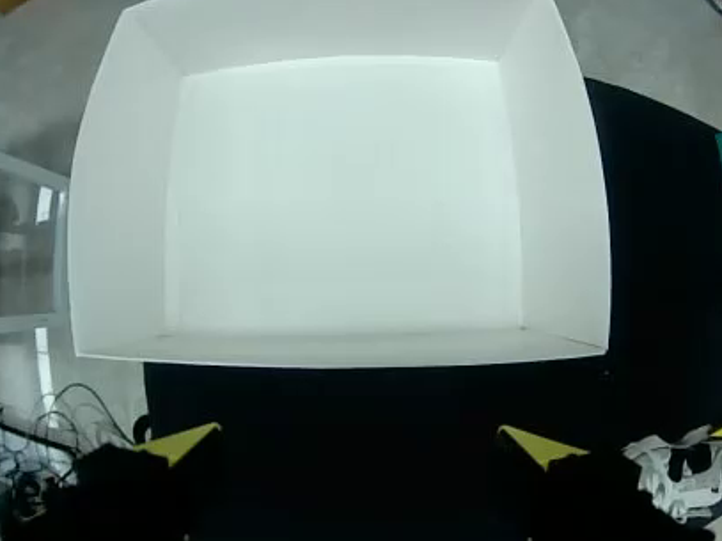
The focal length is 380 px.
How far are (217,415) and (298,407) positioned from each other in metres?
0.090

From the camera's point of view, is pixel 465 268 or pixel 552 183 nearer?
pixel 552 183

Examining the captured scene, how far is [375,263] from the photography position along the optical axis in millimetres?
353

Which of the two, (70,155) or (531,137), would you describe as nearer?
(531,137)

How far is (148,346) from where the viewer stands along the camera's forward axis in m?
0.263

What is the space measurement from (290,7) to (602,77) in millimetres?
1192

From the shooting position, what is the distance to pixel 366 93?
0.363 metres

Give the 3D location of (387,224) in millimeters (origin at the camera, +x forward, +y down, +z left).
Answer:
(355, -44, -25)

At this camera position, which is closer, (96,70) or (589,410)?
(589,410)

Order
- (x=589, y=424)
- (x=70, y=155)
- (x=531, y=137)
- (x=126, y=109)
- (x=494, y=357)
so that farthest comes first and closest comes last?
(x=70, y=155)
(x=589, y=424)
(x=531, y=137)
(x=126, y=109)
(x=494, y=357)

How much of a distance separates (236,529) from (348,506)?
0.140 meters

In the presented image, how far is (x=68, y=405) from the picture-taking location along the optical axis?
1123mm

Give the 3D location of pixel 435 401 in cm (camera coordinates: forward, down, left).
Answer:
(34.8, 12.8, -7.4)

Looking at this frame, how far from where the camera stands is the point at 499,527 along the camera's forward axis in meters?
0.338

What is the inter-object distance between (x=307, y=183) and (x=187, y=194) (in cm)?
12.9

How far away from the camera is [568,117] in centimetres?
24.5

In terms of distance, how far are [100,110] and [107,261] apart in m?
0.130

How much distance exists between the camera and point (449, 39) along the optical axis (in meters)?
0.338

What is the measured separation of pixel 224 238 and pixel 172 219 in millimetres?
66

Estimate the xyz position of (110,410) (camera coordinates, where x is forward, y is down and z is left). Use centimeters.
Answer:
(112.5, 51.8, 96.3)

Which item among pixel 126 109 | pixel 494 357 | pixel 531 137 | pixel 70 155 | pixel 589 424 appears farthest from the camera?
pixel 70 155

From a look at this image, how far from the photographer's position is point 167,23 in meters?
0.278

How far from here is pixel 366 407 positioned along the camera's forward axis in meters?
0.348
